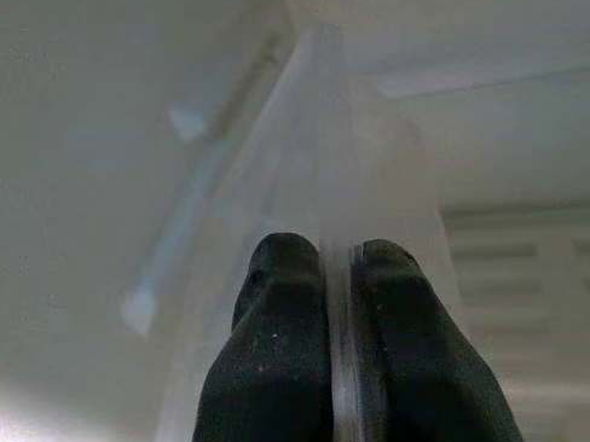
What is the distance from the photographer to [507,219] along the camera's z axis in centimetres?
38.1

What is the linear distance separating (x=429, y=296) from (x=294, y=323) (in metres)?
0.022

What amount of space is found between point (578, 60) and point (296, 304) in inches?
11.97

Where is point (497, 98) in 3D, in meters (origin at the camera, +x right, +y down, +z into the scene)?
(0.133, -0.081, 0.320)

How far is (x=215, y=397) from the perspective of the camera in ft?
0.190

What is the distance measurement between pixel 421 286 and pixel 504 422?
0.88 inches

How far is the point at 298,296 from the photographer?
0.070 m

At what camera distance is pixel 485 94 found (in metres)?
0.320

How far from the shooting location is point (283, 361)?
6.0 cm

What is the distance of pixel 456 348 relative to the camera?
0.064m

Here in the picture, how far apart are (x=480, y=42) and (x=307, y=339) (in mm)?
290

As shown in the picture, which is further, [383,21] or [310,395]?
[383,21]

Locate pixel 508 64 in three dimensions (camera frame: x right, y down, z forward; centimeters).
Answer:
(13.3, -9.8, 30.5)

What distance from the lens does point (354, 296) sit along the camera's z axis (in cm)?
7.6

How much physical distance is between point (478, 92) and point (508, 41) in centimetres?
3.5

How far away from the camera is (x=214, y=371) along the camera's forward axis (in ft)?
0.204

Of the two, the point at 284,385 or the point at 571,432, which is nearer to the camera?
the point at 284,385

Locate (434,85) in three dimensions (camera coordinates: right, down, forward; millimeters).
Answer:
(91, -89, 321)

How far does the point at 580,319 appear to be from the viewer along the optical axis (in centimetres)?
31.2

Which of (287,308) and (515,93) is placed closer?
(287,308)

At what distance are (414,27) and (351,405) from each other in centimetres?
28.5
